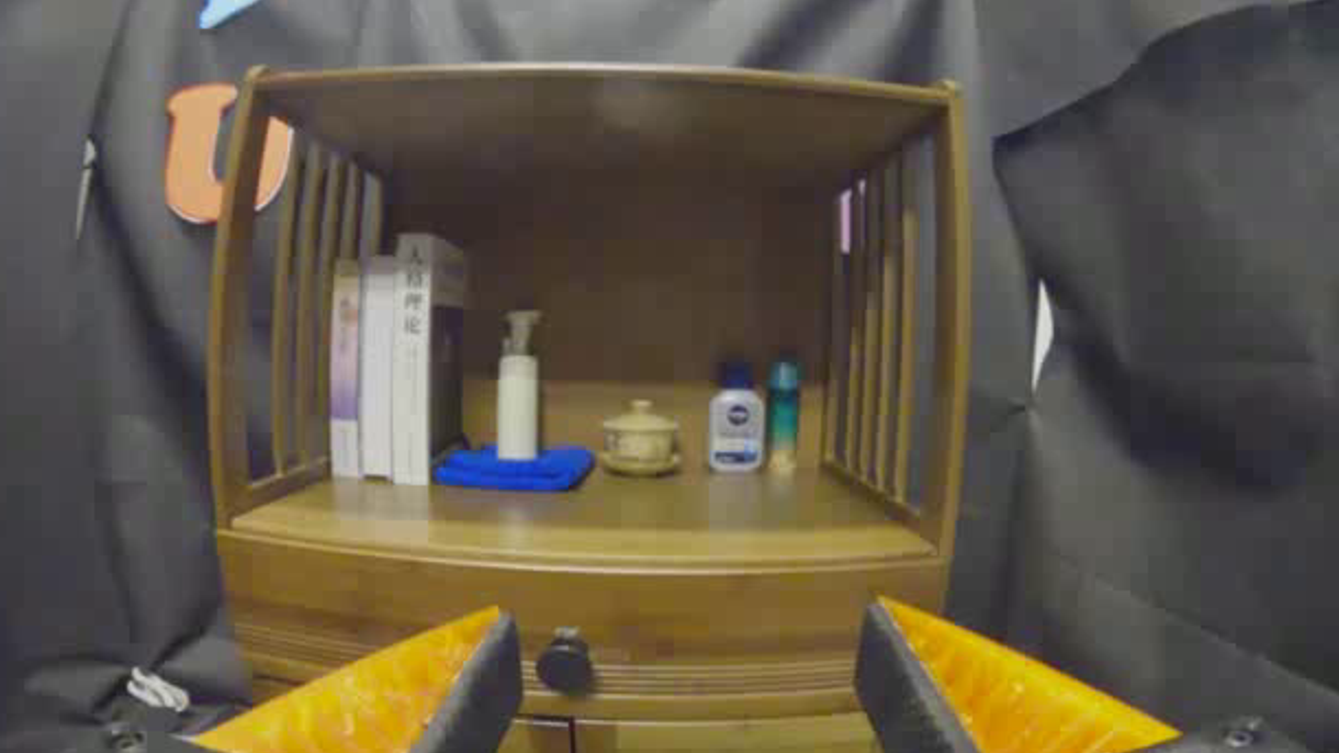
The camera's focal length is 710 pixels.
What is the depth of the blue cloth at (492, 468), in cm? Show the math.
Real size ≈ 15.2 cm
Edge pixels: (435, 468), (589, 468)
Size in pixels = 589 - 435 = 154 px
Depth = focal length * real size / size in pixels = 710 * 15.2 / 154 = 70.1 cm
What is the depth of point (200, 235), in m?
0.999
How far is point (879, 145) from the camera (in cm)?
59.9
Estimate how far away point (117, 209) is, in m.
0.959
